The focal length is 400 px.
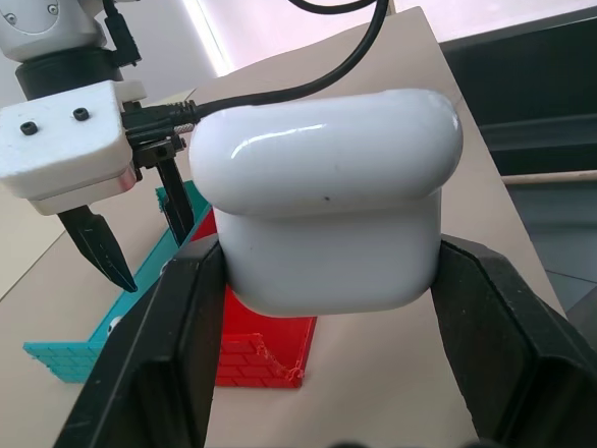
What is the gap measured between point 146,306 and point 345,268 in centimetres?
4.1

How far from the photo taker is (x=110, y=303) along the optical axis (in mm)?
247

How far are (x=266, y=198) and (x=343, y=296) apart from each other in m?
0.031

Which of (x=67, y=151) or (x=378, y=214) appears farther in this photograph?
(x=67, y=151)

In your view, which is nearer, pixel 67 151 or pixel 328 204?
pixel 328 204

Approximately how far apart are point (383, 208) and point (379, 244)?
0.010m

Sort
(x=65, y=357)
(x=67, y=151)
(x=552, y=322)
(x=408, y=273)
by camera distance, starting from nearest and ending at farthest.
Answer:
(x=552, y=322) < (x=408, y=273) < (x=67, y=151) < (x=65, y=357)

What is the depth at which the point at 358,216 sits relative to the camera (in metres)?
0.083

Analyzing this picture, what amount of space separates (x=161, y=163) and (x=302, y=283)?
15.6 centimetres

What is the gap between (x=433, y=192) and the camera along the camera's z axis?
77mm

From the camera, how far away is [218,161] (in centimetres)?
7.2

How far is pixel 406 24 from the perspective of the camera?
537 mm

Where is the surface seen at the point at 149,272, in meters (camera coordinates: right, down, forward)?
(-0.097, 0.031, 0.257)

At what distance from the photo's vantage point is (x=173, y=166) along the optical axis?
0.732 feet

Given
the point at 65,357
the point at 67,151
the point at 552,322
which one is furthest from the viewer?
the point at 65,357

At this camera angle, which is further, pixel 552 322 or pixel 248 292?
pixel 248 292

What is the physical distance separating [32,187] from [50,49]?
84 mm

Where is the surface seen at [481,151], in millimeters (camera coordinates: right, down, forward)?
(111, -44, 246)

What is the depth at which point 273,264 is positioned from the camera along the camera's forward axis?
87mm

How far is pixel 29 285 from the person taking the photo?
31.8 centimetres

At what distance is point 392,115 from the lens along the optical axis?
71 mm

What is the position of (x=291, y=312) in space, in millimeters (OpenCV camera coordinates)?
(-2, 20, 92)

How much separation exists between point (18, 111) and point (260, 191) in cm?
13.8
